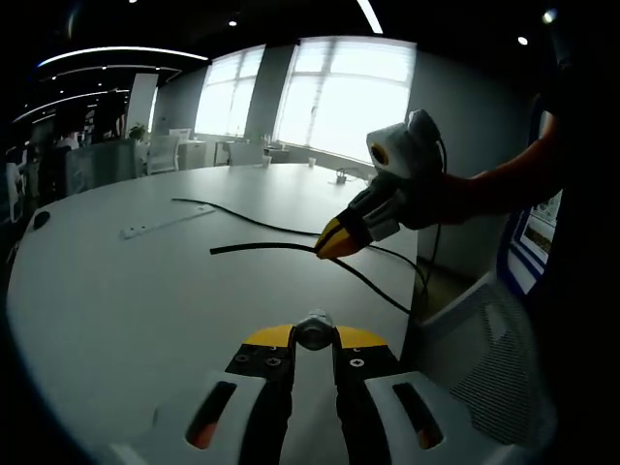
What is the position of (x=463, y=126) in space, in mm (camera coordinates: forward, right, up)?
(1626, 1720, 1240)

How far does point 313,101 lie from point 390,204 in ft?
9.88

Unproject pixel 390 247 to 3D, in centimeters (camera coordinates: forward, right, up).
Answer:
(60.3, 24.1, -3.9)

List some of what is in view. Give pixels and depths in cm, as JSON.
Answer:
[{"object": "gland", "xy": [315, 328], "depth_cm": 11.2}]

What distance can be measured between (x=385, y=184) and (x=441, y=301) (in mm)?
1973

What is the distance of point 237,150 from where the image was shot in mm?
1404

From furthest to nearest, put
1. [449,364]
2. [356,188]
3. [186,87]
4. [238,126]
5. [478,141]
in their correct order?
[186,87] → [238,126] → [478,141] → [356,188] → [449,364]

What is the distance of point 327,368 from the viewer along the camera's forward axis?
0.724 ft

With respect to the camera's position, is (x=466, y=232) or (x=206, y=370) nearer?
(x=206, y=370)

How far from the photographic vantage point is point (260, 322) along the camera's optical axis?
268 mm

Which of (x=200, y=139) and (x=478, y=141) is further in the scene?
(x=200, y=139)

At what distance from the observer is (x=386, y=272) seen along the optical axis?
1.528 ft

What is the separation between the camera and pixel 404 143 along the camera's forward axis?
0.574 ft

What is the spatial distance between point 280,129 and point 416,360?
3.35 metres

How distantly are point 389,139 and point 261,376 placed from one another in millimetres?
213

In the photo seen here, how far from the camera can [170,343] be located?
7.38 inches

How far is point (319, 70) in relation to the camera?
7.650 ft

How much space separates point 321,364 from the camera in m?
0.23
